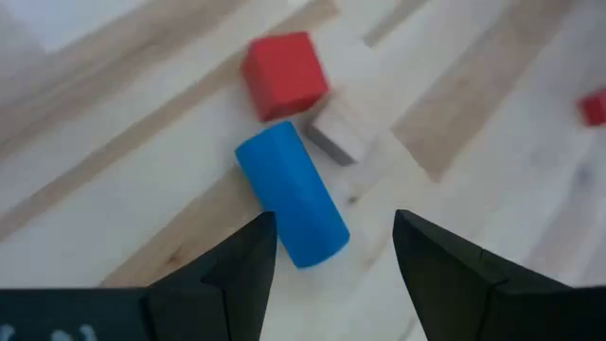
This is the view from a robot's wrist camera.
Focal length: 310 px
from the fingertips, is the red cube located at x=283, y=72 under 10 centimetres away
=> yes
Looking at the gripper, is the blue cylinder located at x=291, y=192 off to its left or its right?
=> left
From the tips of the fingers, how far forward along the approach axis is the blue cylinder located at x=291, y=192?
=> about 1.0 inches
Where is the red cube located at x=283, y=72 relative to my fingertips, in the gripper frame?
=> left 0.9 inches, up 1.9 inches, forward 1.9 inches
